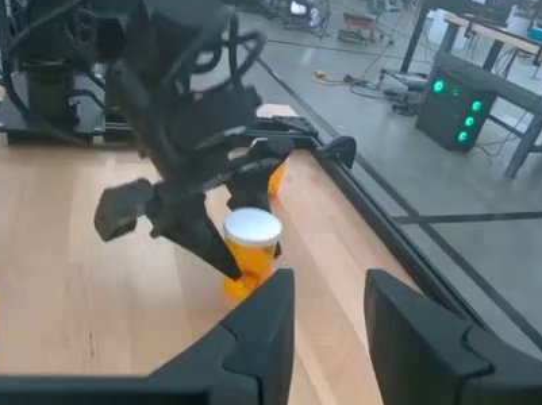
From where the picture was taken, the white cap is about 343mm away.
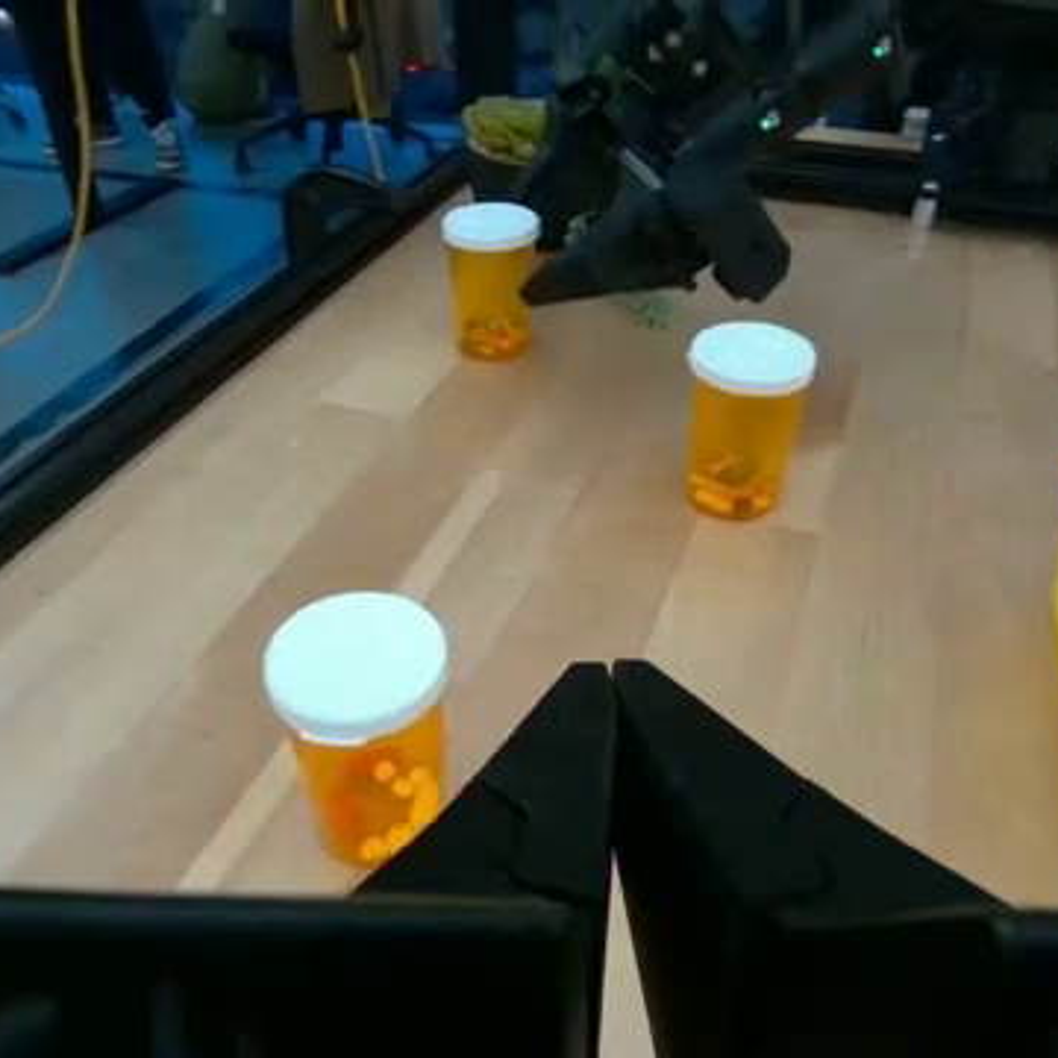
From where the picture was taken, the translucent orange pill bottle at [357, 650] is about 246mm away.
